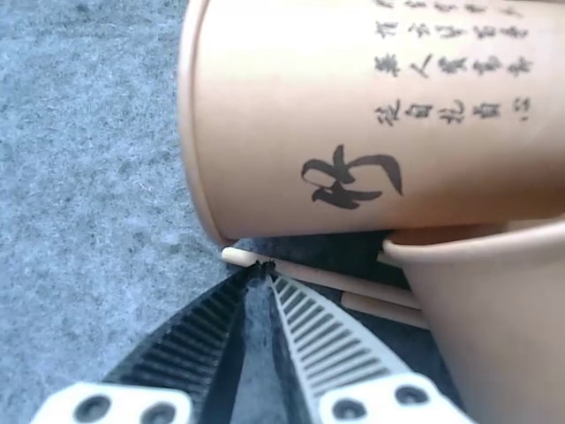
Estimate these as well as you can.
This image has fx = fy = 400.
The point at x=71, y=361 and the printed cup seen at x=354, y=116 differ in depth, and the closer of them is the printed cup seen at x=354, y=116.
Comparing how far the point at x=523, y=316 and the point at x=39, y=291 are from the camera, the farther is the point at x=39, y=291.
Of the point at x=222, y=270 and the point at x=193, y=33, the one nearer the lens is the point at x=193, y=33.
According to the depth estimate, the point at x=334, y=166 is 82 mm from the camera.
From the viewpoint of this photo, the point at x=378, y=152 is 80 mm away.
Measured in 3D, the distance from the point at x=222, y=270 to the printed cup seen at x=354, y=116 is 83 mm.
